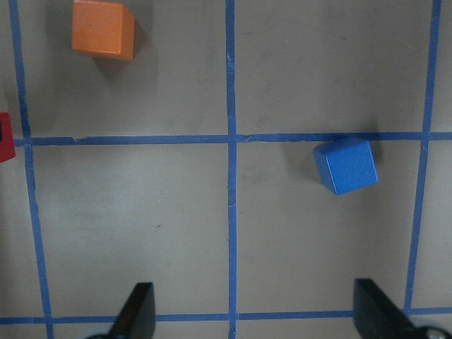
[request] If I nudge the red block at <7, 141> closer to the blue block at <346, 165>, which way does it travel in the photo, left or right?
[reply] right
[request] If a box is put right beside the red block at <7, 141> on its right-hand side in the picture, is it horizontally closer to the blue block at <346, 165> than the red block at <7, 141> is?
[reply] yes
